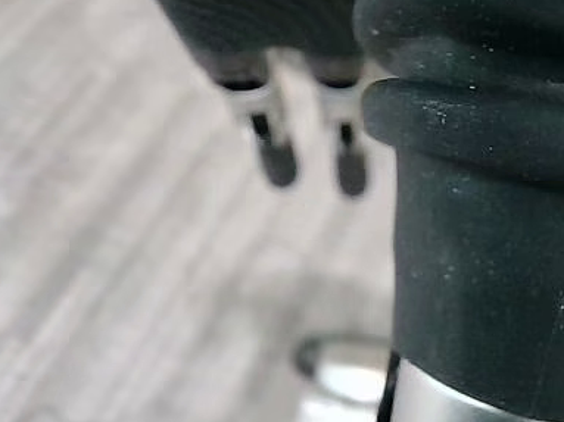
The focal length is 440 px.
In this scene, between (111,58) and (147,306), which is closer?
(147,306)

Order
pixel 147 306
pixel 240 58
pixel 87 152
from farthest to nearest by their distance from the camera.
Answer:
pixel 87 152
pixel 147 306
pixel 240 58

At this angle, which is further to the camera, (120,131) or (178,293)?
(120,131)

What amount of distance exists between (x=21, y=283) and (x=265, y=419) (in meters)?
0.324

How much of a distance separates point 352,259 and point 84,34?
1.615 feet

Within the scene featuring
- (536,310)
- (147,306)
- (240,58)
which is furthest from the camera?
(147,306)

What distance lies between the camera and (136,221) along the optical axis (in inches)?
23.96

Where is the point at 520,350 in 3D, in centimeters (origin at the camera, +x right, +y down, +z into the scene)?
(3.7, 2.2, 6.3)

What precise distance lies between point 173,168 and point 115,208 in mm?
87

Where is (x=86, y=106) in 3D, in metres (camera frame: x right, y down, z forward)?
(-0.252, -0.132, 0.679)

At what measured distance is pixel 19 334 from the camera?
0.548m

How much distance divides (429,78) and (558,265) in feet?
0.114

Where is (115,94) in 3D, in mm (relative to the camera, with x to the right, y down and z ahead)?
(-217, -151, 688)

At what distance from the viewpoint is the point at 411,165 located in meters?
0.073

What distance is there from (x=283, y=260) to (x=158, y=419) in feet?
0.767

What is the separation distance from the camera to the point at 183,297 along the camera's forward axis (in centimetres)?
56.5

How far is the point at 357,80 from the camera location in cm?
13.4

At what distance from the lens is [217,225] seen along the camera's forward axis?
1.989 ft

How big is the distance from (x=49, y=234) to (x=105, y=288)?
97 millimetres

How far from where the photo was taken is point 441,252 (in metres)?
0.069

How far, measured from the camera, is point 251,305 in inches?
22.09

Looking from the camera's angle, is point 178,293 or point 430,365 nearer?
point 430,365

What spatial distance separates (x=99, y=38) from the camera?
2.384 ft
